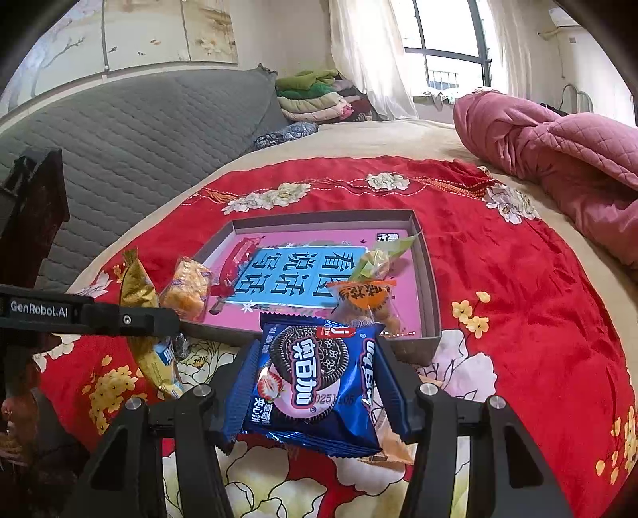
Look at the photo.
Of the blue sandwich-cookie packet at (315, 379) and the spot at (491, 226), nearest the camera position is the blue sandwich-cookie packet at (315, 379).
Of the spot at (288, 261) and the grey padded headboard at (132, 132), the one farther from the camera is the grey padded headboard at (132, 132).
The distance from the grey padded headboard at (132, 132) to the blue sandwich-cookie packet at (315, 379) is 37.0 inches.
